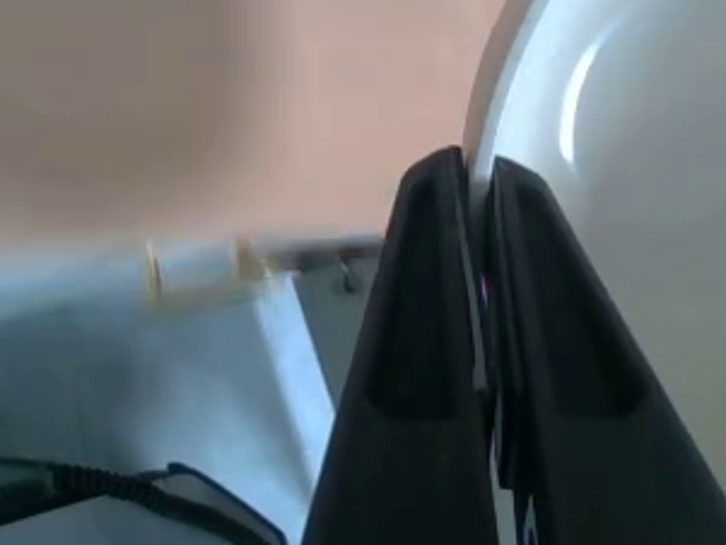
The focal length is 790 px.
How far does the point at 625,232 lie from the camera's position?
17.0cm

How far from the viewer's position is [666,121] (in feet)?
0.53

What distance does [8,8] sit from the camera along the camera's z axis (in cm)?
19.0

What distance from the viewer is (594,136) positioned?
161 millimetres

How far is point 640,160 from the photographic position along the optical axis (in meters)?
0.17

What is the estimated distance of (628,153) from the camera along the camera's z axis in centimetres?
16.5

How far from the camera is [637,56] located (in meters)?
0.15

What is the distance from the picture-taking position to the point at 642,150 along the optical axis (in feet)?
0.54
